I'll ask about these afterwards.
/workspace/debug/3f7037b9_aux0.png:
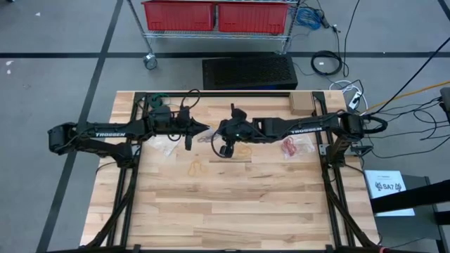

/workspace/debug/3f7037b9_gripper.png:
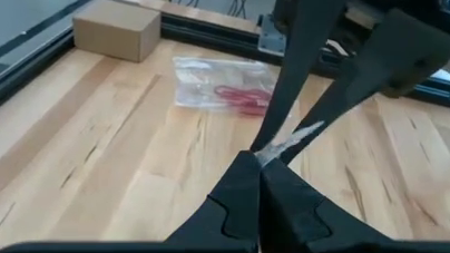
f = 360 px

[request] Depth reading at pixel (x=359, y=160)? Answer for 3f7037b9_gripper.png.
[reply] The distance from the camera to pixel (x=359, y=160) is 46.5 centimetres.
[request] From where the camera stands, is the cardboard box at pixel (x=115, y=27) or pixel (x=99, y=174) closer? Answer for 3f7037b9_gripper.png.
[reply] Looking at the cardboard box at pixel (x=115, y=27) and pixel (x=99, y=174), the camera sits closer to pixel (x=99, y=174).
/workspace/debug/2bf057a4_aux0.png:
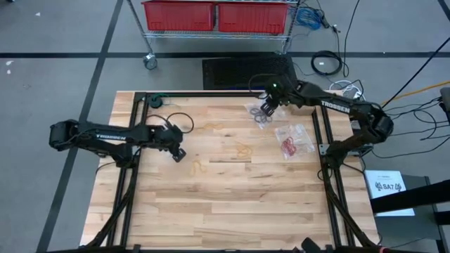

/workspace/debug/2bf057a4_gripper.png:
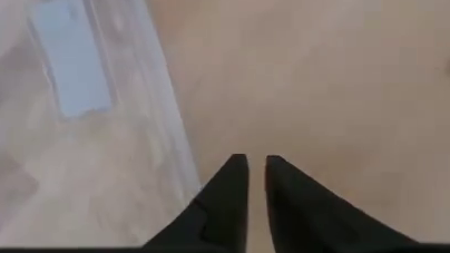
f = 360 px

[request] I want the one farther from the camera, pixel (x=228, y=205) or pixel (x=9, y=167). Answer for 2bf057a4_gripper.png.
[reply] Of pixel (x=228, y=205) and pixel (x=9, y=167), the one sitting further away is pixel (x=9, y=167).
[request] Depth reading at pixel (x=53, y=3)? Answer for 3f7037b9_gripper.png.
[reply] Judging by eye, pixel (x=53, y=3) is 251.7 centimetres from the camera.
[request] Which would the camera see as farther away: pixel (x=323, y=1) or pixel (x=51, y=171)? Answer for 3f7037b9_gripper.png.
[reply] Seen from the camera, of pixel (x=323, y=1) and pixel (x=51, y=171) the further one is pixel (x=51, y=171).
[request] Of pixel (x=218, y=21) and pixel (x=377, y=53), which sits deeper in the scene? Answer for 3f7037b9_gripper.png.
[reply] Between pixel (x=377, y=53) and pixel (x=218, y=21), the one that lies farther from the camera is pixel (x=218, y=21).
